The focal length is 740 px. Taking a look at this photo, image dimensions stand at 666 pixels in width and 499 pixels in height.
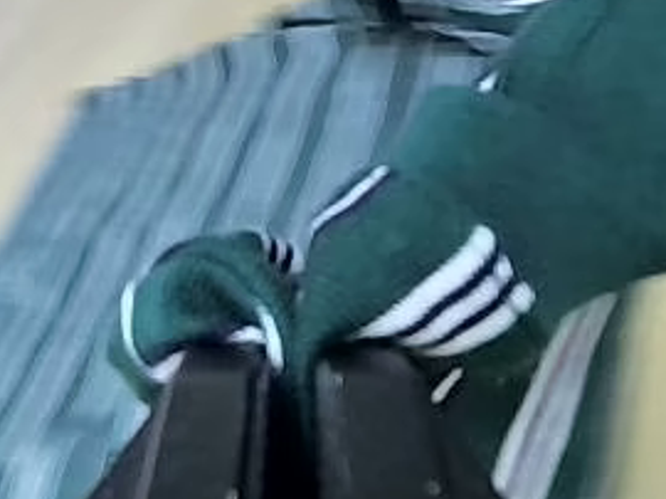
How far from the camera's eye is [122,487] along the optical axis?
0.215 ft

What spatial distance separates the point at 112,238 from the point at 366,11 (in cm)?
14.2

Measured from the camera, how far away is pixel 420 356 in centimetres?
8.9

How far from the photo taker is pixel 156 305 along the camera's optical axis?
0.319ft

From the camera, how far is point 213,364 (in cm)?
7.9

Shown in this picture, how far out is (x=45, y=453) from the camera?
247 millimetres

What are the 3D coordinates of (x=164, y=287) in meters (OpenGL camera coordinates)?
(-0.023, -0.005, -0.098)

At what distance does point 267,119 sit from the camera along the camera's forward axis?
304 millimetres

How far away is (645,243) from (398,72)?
0.17 meters

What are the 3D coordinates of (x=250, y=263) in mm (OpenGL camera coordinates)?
(-11, -2, -95)

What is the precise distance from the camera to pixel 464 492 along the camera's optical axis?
6.6 cm

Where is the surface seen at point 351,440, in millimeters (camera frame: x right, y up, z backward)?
(2, -18, -69)

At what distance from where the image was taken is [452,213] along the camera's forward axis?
9.6cm

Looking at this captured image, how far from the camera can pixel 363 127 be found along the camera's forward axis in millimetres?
256
